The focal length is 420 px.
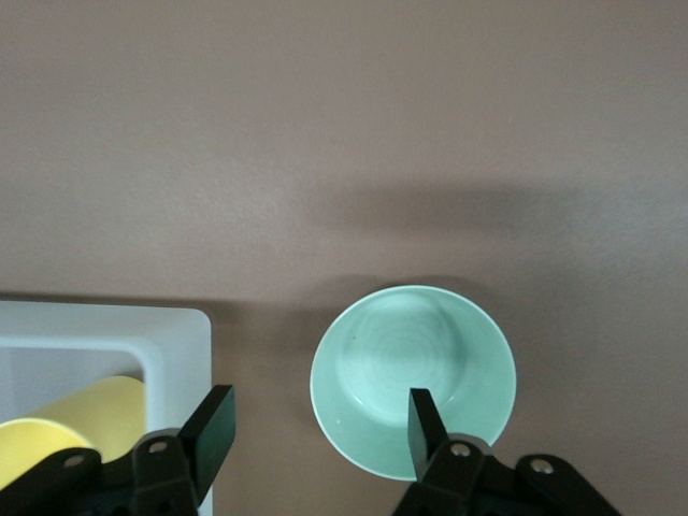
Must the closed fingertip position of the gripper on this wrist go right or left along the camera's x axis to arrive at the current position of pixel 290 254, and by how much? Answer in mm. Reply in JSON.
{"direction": "left", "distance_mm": 28}

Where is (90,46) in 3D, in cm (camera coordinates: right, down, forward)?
(-16.8, -14.1, 27.0)

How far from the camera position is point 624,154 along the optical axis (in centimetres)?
26.9

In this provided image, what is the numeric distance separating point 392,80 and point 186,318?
0.199 metres

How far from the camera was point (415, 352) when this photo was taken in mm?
285

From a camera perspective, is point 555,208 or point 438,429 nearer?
point 438,429

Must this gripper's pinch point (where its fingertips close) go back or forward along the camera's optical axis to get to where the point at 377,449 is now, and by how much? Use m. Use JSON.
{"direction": "forward", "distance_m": 0.104}

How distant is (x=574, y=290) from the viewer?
280 millimetres

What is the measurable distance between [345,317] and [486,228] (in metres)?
0.112

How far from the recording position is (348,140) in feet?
0.894

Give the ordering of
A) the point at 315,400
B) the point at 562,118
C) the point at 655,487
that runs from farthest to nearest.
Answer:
the point at 655,487, the point at 562,118, the point at 315,400

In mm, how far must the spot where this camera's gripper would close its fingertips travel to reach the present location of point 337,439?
97

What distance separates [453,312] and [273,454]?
164 mm

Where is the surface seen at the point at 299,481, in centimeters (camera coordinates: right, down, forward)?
(-3.5, 15.9, 30.1)

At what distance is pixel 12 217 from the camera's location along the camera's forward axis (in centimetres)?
28.4

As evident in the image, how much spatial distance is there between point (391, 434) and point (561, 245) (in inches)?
6.74

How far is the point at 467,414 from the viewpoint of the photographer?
27.2 cm

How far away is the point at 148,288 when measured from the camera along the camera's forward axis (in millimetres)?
287

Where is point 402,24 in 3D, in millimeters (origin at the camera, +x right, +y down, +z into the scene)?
(35, -152, 264)

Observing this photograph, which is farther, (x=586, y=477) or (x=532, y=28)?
(x=586, y=477)

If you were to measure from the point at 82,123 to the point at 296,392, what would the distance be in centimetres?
23.3

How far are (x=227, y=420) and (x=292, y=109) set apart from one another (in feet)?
0.651

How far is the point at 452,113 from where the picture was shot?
269mm

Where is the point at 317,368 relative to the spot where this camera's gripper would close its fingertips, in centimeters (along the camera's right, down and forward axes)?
(-0.8, 0.1, 8.7)

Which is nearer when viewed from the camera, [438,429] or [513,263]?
[438,429]

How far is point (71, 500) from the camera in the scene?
96 mm

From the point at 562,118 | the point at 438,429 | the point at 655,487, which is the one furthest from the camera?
the point at 655,487
